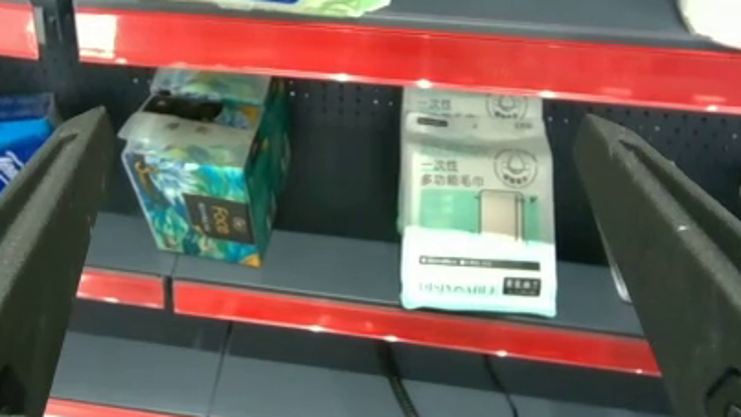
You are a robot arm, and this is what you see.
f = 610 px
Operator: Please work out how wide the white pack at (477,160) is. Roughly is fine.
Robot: Around 16 cm across.
